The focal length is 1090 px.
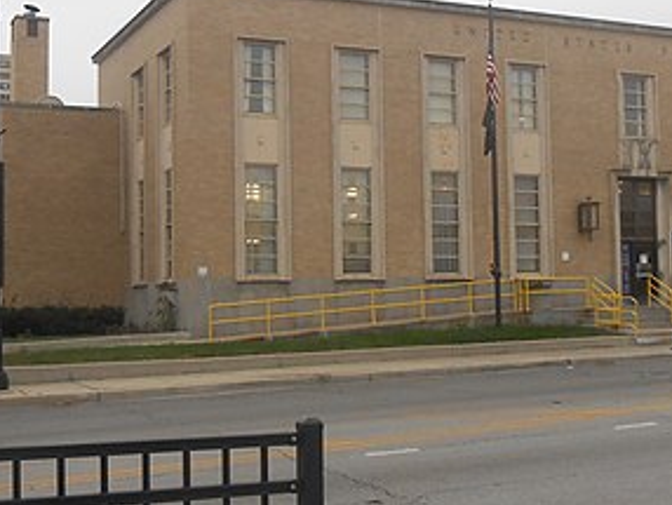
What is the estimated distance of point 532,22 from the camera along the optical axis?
31909 mm

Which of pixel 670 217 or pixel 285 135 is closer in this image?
pixel 285 135

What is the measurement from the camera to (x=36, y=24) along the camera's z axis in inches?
1569

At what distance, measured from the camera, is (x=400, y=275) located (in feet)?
97.2

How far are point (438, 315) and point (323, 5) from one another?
896 cm

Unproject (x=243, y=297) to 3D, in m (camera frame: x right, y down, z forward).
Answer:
(-2.37, 1.13, 27.70)

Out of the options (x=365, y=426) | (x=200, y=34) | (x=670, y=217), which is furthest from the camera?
(x=670, y=217)

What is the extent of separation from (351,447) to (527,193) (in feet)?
68.7

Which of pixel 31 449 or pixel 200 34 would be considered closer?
pixel 31 449

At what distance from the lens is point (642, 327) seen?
99.1 feet

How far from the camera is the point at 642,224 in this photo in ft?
110

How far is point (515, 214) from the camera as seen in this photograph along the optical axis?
1239 inches

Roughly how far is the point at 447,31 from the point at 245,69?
20.3 feet

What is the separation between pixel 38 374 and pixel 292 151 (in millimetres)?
10694

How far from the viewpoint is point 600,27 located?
108 ft

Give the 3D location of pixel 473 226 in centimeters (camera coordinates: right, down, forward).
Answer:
(387, -74, 3062)

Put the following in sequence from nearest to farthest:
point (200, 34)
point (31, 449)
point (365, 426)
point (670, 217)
point (31, 449), point (365, 426), point (200, 34), point (670, 217)

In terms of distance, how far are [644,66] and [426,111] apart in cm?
805

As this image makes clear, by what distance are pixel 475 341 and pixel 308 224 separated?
5.74m

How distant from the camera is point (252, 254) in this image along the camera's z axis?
92.4ft

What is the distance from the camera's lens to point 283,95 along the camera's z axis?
1132 inches

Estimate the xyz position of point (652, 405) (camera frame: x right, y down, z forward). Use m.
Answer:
(4.41, 2.13, 15.26)

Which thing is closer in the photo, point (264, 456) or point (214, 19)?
point (264, 456)
